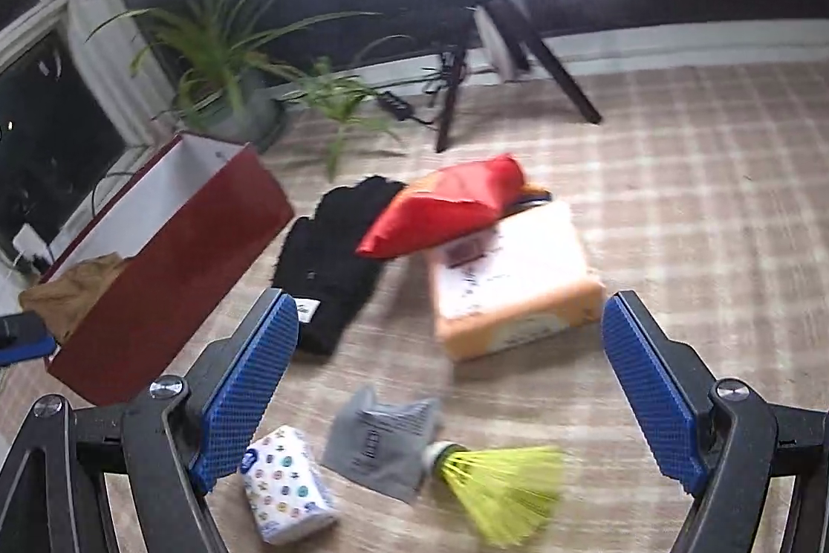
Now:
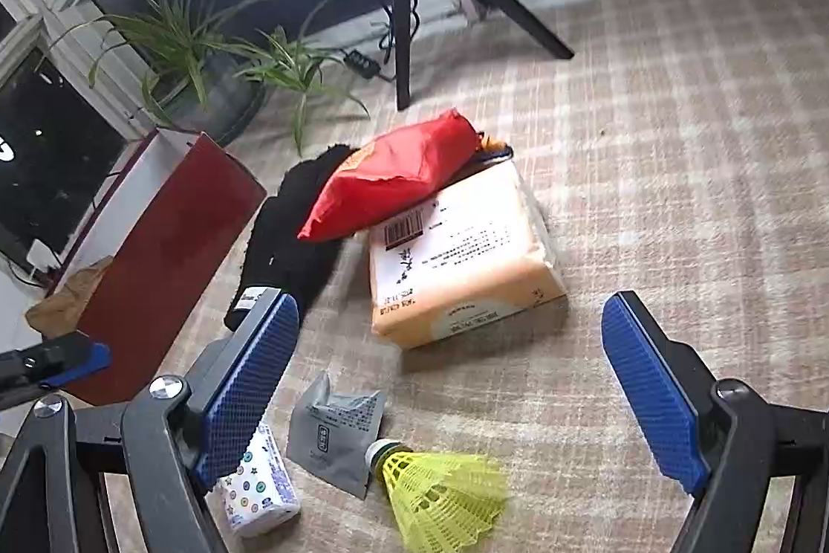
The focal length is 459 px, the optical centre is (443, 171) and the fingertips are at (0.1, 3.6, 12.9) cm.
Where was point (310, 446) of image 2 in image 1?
[354, 452]
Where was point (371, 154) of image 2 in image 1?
[441, 180]
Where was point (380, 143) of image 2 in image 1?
[447, 172]
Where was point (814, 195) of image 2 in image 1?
[806, 243]
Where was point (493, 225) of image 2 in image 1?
[551, 252]
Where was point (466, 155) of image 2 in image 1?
[514, 194]
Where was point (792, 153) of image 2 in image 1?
[788, 210]
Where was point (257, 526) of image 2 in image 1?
[293, 532]
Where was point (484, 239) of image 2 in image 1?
[543, 263]
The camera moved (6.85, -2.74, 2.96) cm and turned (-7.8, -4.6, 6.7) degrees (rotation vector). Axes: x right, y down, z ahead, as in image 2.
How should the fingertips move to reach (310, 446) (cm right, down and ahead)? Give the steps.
Same point in image 1: (354, 452)
Lens distortion: too large to triangulate
Estimated depth ≈ 24.5 cm
Right of the camera ≈ -8.4 cm
Down from the camera ≈ 17.5 cm
From the fingertips = (right, down, depth) − fingertips = (-8.4, 17.5, 24.5) − (0.1, 3.6, 12.9) = (-8.5, 13.9, 11.6) cm
Is that point where the fingertips would close? no
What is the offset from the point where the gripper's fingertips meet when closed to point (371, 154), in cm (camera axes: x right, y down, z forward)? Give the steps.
Same point in image 1: (441, 180)
Lens distortion: small
With the camera's turn undone = (441, 180) rotated by (7.8, 4.6, -6.7) degrees = (475, 115)
Shift in x = 475 − 371 = 104 px
Pixels from centre = 475 − 443 = 32 px
Depth = (focal length × move right − pixels from centre × move ahead) ÷ shift = (459 × 6.85 − 32 × 2.96) ÷ 104 = (3144.15 − 94.72) ÷ 104 = 3049.43 ÷ 104 = 29.3 cm
Right of the camera = (x − centre x) × depth ÷ focal length = (371 − 443) × 29.3 ÷ 459 = -4.6 cm
Down from the camera = (y − centre y) × depth ÷ focal length = (154 − 171) × 29.3 ÷ 459 = -1.1 cm
From the fingertips = (right, down, depth) − fingertips = (-4.6, -1.1, 29.3) − (0.1, 3.6, 12.9) = (-4.7, -4.7, 16.4) cm
Is that point where the fingertips would close? no
